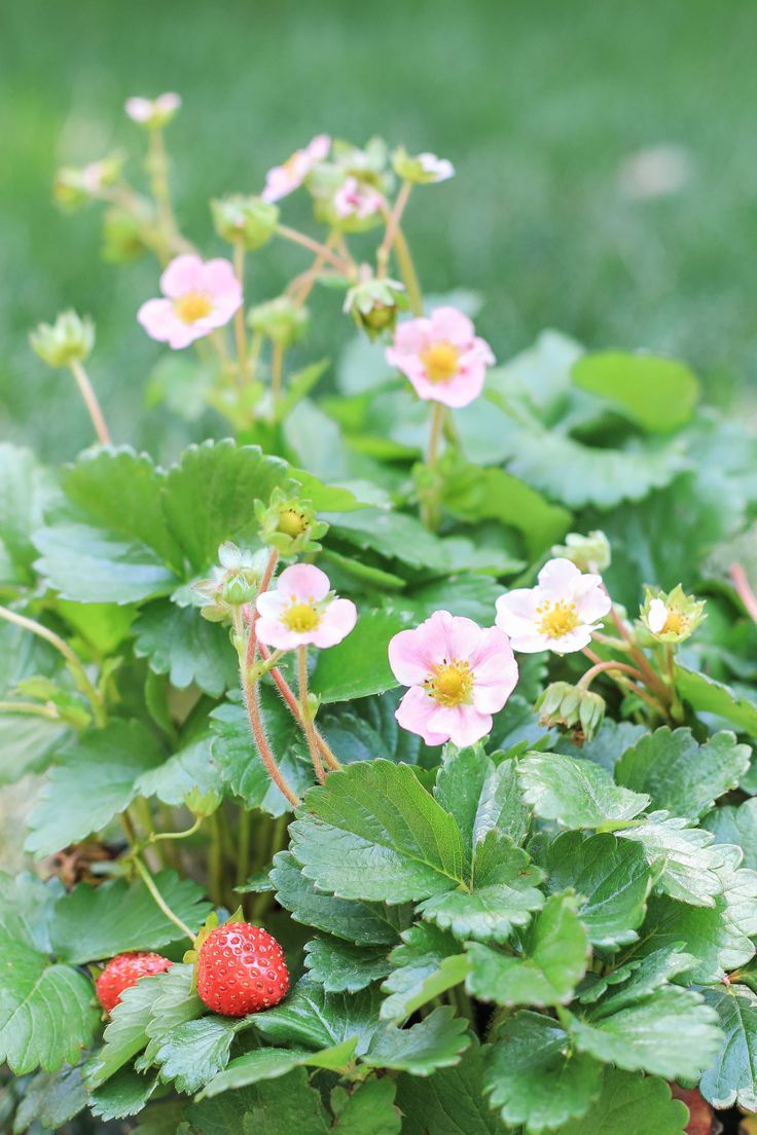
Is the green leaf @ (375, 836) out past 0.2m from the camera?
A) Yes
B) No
A) Yes

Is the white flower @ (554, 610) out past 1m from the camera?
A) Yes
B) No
B) No

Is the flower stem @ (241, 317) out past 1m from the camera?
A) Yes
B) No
B) No

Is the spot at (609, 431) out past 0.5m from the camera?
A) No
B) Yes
B) Yes

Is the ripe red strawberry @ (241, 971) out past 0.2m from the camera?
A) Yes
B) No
A) Yes

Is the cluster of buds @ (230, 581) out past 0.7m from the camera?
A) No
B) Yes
A) No

